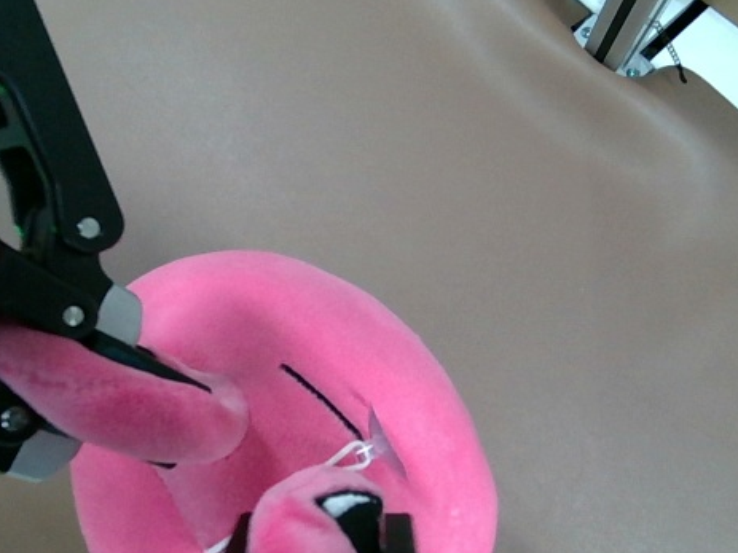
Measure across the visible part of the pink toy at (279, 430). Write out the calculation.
Physical size ≈ 12.4 cm
Edge pixels: (92, 552), (418, 341)
Size in the image = sqrt((418 - 92)^2 + (552 - 341)^2) = 388 px
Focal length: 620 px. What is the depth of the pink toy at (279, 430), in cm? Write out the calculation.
Distance = focal length * physical size / size in the image = 620 * 12.4 / 388 = 19.8 cm
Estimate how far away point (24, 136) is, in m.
0.131
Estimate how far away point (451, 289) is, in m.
0.575
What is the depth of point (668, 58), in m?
0.572
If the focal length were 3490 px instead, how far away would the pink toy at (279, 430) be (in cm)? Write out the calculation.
Distance = focal length * physical size / size in the image = 3490 * 12.4 / 388 = 111.5 cm
